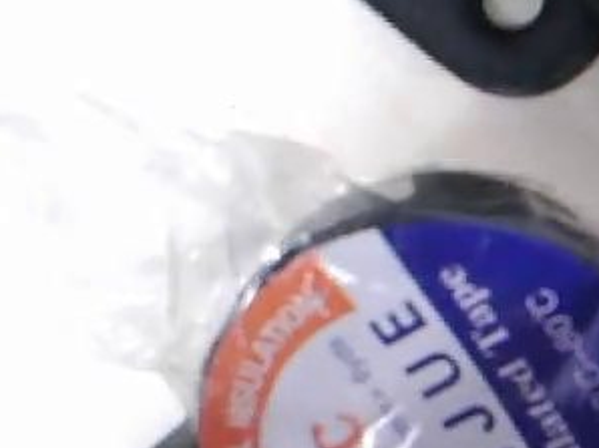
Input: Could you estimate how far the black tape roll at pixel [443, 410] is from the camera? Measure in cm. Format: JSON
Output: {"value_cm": 9.6}
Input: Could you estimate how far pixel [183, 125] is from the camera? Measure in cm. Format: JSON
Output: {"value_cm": 13.5}
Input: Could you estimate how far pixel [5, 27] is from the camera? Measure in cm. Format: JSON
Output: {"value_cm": 13.7}
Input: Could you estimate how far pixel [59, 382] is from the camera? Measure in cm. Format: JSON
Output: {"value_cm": 15.2}
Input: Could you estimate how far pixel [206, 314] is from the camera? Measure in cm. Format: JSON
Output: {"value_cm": 14.0}
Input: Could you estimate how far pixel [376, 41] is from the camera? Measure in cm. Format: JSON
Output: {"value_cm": 12.7}
